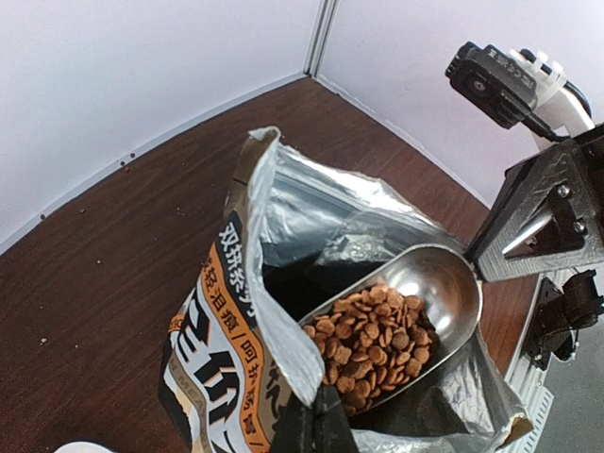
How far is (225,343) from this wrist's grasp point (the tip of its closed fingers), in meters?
0.051

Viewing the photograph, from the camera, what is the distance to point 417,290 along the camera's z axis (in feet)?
0.505

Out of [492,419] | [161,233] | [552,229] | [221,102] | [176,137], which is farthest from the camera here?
[221,102]

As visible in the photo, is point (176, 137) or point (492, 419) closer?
point (492, 419)

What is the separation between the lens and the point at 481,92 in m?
0.155

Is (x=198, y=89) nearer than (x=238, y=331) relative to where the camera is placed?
No

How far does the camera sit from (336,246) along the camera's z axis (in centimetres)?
17.4

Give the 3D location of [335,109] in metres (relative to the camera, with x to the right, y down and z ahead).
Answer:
(0.057, -0.280, 0.668)

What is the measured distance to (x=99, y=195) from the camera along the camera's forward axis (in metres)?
0.434

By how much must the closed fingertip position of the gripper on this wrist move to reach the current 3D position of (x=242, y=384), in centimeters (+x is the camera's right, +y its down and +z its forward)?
(-2.7, 0.4, 1.9)

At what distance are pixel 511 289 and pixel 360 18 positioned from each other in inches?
25.46

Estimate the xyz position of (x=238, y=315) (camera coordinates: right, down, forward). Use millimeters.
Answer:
(-27, 30, 117)

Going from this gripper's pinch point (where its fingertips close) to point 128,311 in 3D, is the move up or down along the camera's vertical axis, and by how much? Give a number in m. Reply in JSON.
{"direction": "down", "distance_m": 0.045}

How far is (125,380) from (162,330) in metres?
0.082

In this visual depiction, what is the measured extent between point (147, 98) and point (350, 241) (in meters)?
0.474

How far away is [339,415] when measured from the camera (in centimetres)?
7.3

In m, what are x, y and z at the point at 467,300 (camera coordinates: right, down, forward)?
(0.079, 0.032, 0.144)

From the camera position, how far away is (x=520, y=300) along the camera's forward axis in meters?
0.500

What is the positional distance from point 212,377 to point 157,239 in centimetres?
33.7

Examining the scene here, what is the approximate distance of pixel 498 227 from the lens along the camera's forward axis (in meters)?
0.140

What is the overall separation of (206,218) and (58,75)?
30.8 centimetres

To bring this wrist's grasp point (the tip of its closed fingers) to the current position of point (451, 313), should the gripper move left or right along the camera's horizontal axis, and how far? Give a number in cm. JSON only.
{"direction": "right", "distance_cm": 7.1}

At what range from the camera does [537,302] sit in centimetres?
50.3

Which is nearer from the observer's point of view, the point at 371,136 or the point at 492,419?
the point at 492,419

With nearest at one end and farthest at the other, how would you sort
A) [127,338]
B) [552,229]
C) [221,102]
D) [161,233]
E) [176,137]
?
[552,229] → [127,338] → [161,233] → [176,137] → [221,102]

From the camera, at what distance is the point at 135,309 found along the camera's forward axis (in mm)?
360

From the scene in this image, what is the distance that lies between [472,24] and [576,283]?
501mm
